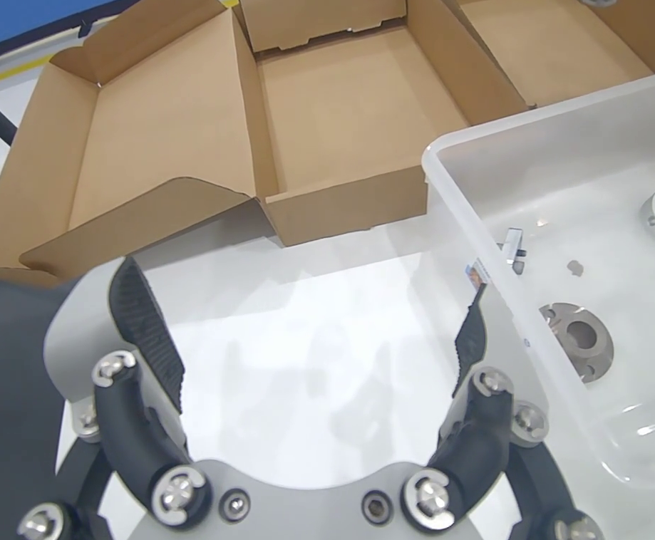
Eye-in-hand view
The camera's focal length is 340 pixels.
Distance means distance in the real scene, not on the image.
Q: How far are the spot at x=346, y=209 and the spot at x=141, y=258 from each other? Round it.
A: Around 0.20 metres, point to point.
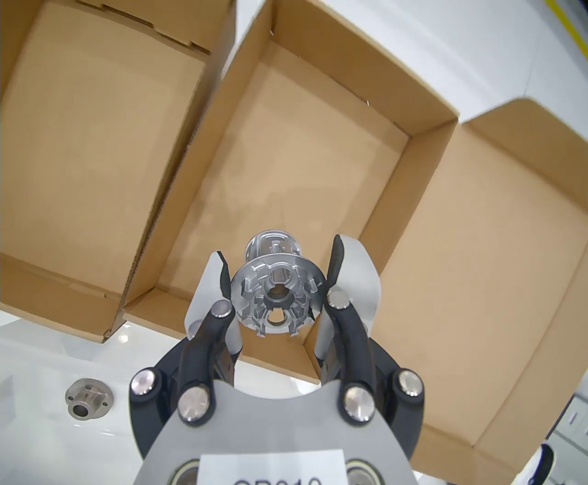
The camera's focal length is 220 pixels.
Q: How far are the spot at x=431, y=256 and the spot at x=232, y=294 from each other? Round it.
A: Around 0.22 metres, point to point.
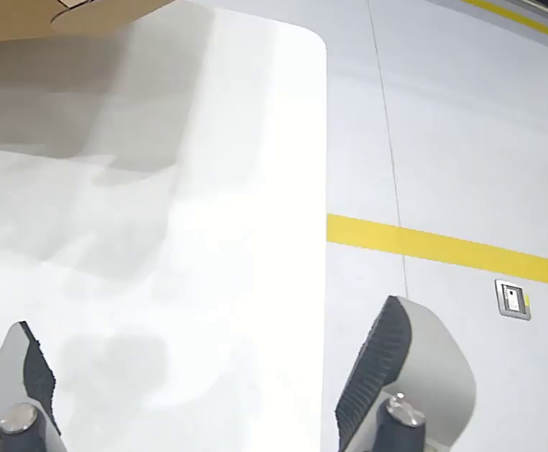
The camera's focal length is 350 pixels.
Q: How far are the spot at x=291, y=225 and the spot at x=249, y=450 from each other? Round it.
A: Around 0.18 metres, point to point.
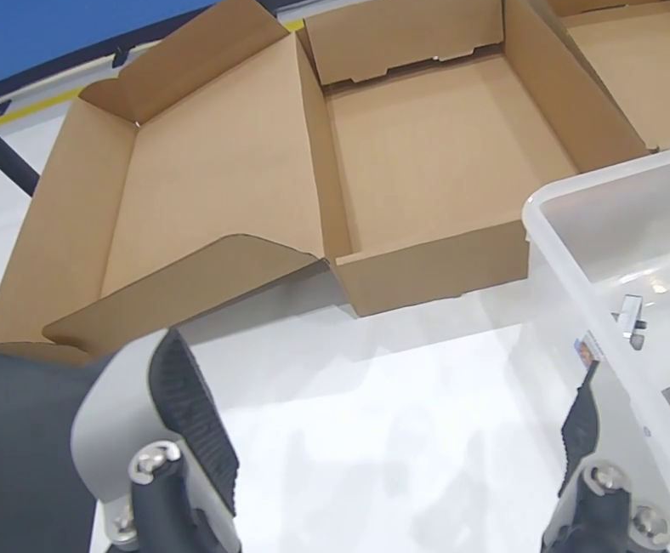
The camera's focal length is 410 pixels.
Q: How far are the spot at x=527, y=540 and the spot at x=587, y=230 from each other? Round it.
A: Around 0.19 metres, point to point.
